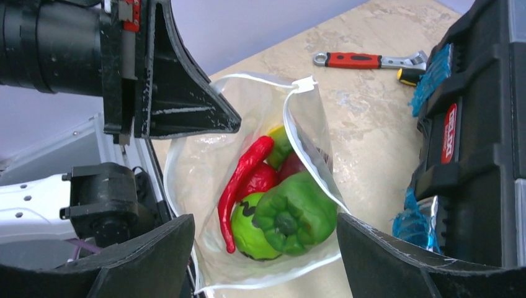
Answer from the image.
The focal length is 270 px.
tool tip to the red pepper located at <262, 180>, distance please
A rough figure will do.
about 214 mm
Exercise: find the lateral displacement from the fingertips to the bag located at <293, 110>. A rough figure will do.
right: 24 mm
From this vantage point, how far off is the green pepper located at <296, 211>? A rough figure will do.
about 246 mm
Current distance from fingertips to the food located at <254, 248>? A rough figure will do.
about 168 mm
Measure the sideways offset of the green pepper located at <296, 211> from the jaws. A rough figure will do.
right: 30 mm
